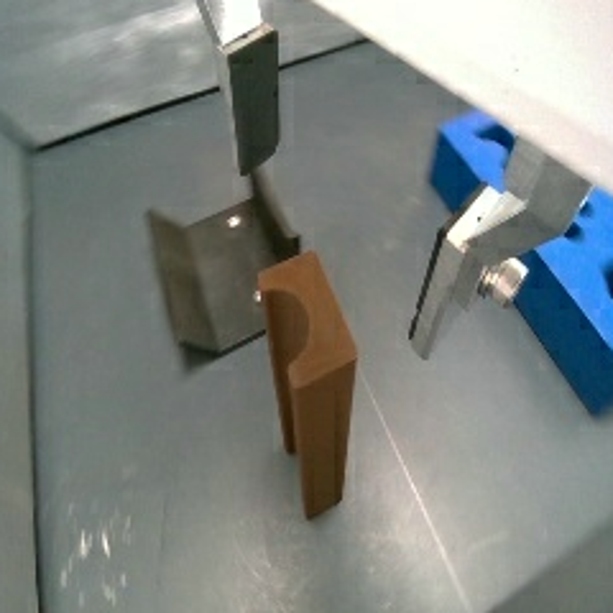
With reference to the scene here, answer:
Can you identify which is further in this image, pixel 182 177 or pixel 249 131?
pixel 182 177

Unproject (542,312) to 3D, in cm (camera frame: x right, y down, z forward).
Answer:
(19.3, 0.4, 32.5)

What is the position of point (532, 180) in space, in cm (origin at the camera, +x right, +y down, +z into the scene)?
(4.9, -2.1, 8.7)

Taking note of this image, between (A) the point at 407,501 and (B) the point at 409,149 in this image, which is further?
(B) the point at 409,149

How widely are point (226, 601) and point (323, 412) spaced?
146 mm

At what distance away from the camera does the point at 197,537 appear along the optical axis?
0.902ft

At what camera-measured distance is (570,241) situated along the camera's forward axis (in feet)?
1.045

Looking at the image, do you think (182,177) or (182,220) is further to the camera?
(182,177)

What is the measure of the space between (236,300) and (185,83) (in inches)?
10.50

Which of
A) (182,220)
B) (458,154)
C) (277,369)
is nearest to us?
(277,369)

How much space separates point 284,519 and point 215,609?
60mm

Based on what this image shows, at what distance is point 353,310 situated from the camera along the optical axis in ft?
1.168

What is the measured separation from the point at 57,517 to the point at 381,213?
339 mm

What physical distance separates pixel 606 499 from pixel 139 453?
340 mm

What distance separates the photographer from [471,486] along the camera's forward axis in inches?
11.22

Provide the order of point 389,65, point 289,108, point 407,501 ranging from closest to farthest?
point 407,501 → point 289,108 → point 389,65

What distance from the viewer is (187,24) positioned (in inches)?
19.52

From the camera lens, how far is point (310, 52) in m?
0.536

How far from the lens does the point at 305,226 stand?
1.325 ft

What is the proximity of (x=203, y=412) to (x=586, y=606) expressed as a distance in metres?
0.266

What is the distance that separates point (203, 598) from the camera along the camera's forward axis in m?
0.258

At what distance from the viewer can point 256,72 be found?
0.414ft

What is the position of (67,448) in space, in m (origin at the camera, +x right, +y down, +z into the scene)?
(-0.185, 0.082, 0.306)
